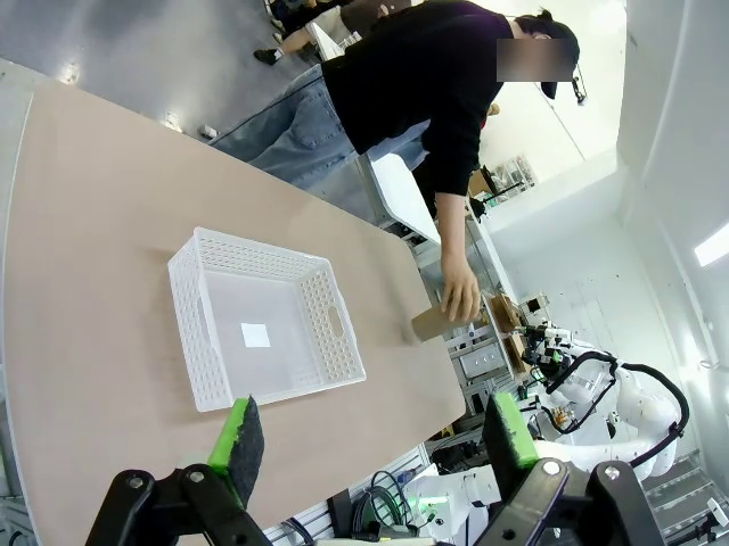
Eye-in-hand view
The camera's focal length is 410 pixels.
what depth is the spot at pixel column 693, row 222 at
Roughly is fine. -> 241 centimeters.
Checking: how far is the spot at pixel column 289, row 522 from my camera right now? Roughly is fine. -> 61 centimeters.
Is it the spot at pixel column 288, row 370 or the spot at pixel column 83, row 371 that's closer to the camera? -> The spot at pixel column 83, row 371.
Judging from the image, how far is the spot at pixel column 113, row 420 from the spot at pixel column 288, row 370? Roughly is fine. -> 29 centimeters.
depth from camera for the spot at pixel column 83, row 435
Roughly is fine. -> 30 centimeters.
